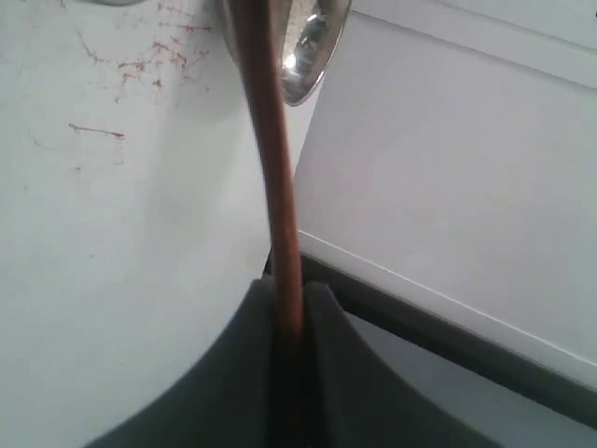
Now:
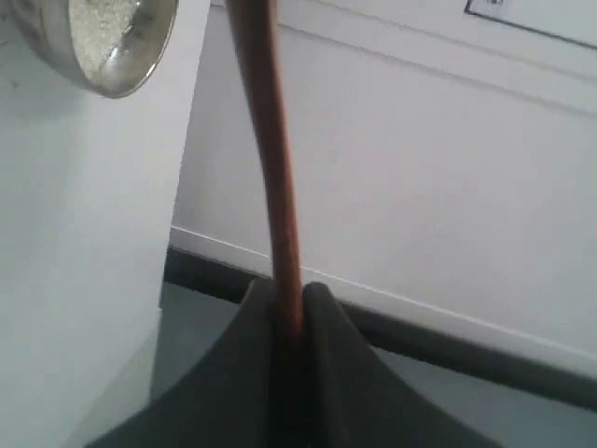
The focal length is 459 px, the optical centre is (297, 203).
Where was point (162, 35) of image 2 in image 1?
[329, 44]
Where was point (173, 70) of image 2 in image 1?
hidden
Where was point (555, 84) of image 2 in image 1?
out of view
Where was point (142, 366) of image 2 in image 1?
hidden
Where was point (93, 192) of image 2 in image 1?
[237, 186]
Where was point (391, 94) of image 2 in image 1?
[503, 99]
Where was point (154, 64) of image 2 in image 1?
[322, 72]
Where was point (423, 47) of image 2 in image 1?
[544, 51]
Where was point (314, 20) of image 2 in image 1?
[429, 20]
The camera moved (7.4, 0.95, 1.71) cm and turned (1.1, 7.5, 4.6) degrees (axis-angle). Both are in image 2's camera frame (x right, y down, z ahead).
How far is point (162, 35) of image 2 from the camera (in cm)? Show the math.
Match in image 1: (329, 44)
Lens distortion: small
With the camera's turn undone = (329, 44) rotated by (-1.1, -7.5, -4.6) degrees = (256, 54)
Parallax in x = 256 - 162 = 94 px
Pixels from centre = 256 - 297 = -41 px
Depth = (focal length · move right - pixels from centre · move ahead) / parallax = (459 · 7.4 - (-41) · 1.71) / 94 = (3396.6 - (-70.11)) / 94 = 3466.71 / 94 = 36.9 cm
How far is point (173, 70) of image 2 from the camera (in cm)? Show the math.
Match in image 1: hidden, so can't triangulate
Depth by eye ≈ 55.5 cm
